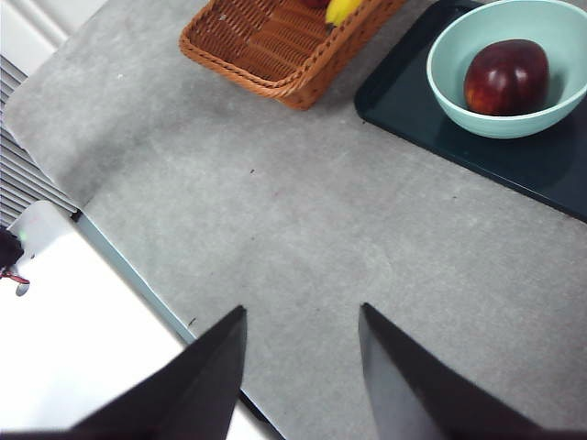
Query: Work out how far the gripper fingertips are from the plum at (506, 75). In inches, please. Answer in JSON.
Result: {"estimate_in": 10.5}
